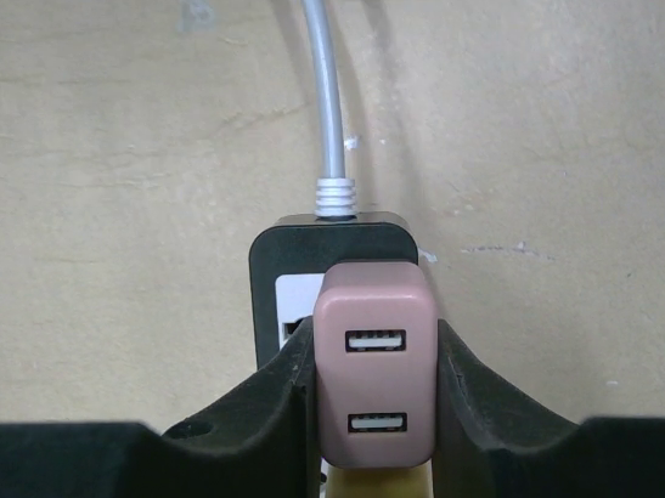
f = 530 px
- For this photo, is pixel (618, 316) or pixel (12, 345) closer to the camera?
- pixel (618, 316)
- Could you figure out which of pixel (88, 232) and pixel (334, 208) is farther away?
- pixel (88, 232)
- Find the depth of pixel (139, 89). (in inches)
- about 9.2 in
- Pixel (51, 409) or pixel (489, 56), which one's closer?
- pixel (489, 56)
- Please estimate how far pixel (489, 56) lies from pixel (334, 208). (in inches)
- about 3.8 in
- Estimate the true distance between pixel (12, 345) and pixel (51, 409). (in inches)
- about 1.3 in
